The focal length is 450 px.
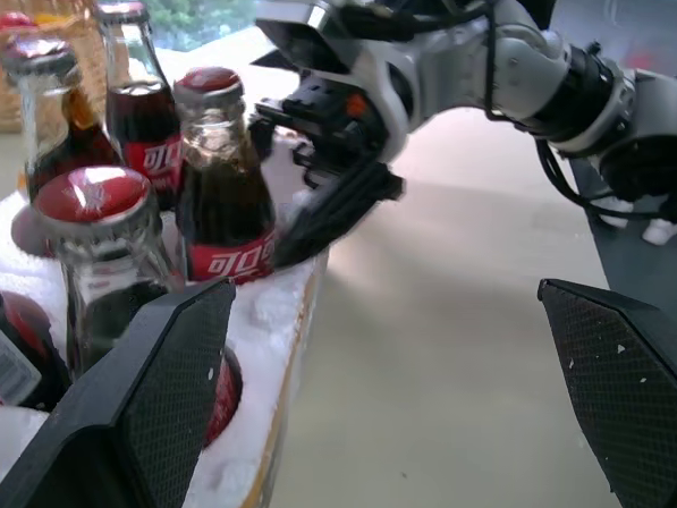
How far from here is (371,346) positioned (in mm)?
281

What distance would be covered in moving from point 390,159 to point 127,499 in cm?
20.6

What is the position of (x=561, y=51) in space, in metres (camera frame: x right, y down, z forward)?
(0.135, -0.123, 0.267)

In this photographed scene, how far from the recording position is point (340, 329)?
11.37 inches

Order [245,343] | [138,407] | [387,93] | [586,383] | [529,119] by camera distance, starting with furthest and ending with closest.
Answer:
1. [529,119]
2. [387,93]
3. [245,343]
4. [586,383]
5. [138,407]

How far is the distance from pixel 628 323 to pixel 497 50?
232mm

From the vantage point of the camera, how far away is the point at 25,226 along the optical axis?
198 millimetres

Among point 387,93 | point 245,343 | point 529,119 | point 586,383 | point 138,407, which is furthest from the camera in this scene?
point 529,119

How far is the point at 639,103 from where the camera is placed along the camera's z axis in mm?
283

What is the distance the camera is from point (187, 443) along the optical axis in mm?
74

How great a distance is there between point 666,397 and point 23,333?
0.185 metres

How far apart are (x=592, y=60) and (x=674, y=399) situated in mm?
281

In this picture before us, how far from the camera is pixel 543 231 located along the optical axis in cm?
38.9

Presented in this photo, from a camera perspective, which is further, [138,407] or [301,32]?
[301,32]

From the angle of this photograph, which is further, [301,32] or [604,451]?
[301,32]

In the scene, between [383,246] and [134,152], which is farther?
[383,246]

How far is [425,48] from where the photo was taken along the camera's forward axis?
0.790 feet

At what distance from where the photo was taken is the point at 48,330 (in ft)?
0.556

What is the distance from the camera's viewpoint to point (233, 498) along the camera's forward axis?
0.423ft

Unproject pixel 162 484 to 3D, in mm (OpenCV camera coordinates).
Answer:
(-26, 34, 65)

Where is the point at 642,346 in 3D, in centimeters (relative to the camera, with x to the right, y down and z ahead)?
(4.6, 1.4, 6.6)

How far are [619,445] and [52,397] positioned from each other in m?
0.177

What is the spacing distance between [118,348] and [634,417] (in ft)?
0.260
